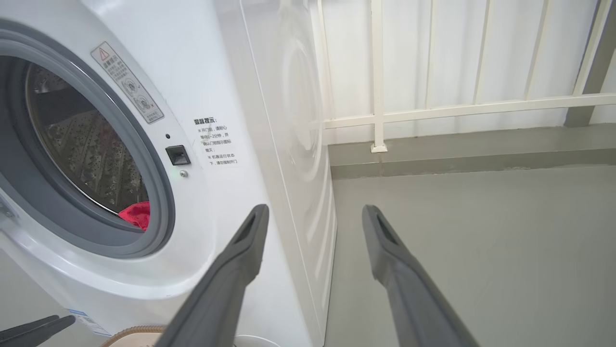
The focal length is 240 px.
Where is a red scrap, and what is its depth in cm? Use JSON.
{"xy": [137, 214], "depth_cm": 38.7}
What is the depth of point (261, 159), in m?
0.23
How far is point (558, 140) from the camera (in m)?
0.96
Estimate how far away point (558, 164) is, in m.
0.91
